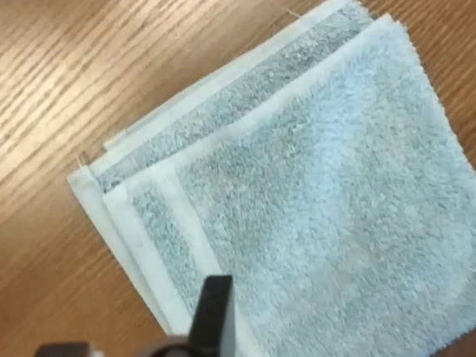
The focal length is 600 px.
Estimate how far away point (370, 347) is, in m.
0.335
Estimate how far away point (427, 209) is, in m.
0.330
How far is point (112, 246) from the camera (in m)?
0.321
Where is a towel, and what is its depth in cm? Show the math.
Position in the image: (319, 200)
Edges: (158, 311), (465, 159)
Size in the image = √((465 - 158)² + (311 - 159)²) = 343 px
Actual size ≈ 18.5 cm
Distance from the camera = focal length · actual size / size in the image = 600 · 18.5 / 343 = 32.4 cm
